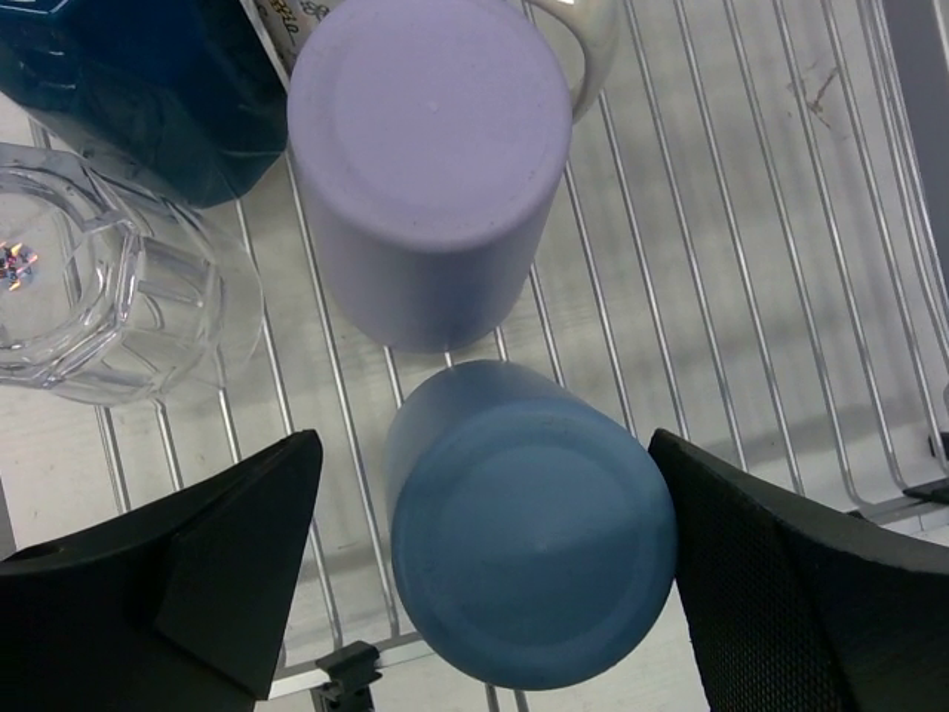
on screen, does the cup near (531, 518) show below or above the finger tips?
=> below
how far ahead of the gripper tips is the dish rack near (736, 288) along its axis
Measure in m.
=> ~0.146 m
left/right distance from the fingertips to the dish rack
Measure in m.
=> 0.133 m to the right
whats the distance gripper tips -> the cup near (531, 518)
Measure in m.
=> ~0.042 m
